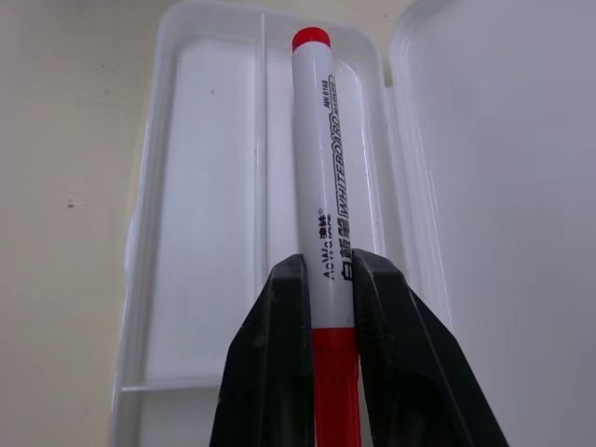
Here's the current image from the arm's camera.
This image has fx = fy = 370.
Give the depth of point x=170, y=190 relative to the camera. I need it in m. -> about 0.126 meters
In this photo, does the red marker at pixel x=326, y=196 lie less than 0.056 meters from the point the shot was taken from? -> no
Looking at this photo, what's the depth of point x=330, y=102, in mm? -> about 110 millimeters
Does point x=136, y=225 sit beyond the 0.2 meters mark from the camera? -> no
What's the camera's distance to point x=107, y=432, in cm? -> about 9.9 centimeters
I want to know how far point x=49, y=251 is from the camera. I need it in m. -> about 0.114 meters
